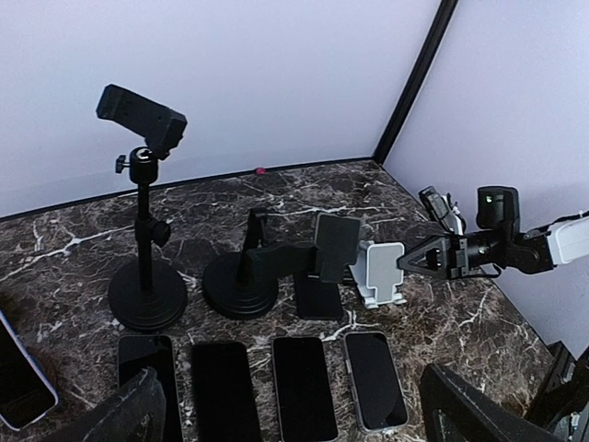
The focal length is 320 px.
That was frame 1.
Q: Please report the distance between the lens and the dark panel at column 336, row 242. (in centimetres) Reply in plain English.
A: From where the picture was taken, the dark panel at column 336, row 242 is about 42.7 cm away.
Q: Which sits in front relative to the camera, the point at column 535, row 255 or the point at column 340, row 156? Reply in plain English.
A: Comparing how far the point at column 535, row 255 and the point at column 340, row 156 are from the camera, the nearer is the point at column 535, row 255.
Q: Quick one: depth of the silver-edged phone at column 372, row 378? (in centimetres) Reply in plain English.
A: The silver-edged phone at column 372, row 378 is at a depth of 38.5 cm.
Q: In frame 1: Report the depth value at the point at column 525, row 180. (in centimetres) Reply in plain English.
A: Measured from the camera, the point at column 525, row 180 is 56.8 cm away.
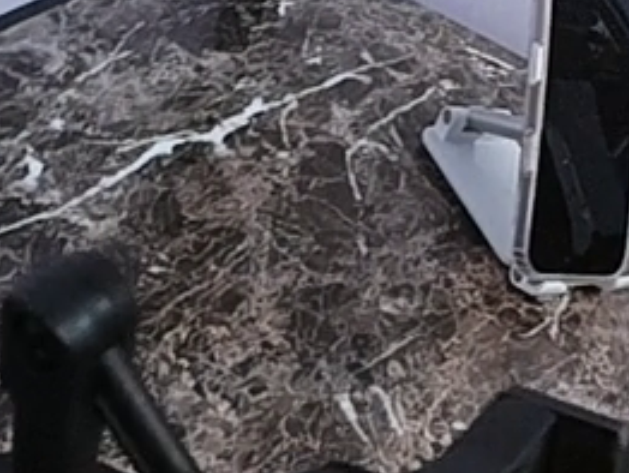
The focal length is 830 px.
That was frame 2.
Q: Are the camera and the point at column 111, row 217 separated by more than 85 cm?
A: No
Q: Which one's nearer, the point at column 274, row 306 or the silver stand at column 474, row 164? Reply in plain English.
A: Comparing the point at column 274, row 306 and the silver stand at column 474, row 164, the smaller distance from the camera belongs to the point at column 274, row 306.
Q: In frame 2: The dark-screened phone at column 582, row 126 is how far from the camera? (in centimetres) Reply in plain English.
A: The range from the camera to the dark-screened phone at column 582, row 126 is 37.6 cm.
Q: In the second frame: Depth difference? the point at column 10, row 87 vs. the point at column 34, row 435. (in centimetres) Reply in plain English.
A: The front-to-back separation from the point at column 34, row 435 back to the point at column 10, row 87 is 26.4 cm.
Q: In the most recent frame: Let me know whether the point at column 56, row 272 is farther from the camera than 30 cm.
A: No
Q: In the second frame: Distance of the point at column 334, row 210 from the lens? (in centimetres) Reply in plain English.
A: The z-distance from the camera to the point at column 334, row 210 is 40.4 cm.
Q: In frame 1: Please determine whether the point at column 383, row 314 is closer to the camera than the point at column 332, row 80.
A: Yes
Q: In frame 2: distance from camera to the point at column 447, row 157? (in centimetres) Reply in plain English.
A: The point at column 447, row 157 has a depth from the camera of 45.5 cm.
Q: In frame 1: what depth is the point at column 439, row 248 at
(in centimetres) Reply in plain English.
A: The camera depth at the point at column 439, row 248 is 43.6 cm.
